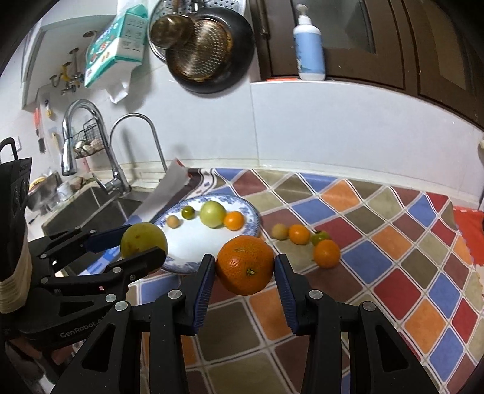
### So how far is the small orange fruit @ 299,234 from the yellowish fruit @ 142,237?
8.8in

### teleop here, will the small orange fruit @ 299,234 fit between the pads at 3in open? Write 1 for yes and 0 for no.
1

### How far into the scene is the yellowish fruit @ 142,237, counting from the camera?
5.6in

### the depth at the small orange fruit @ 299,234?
11.0in

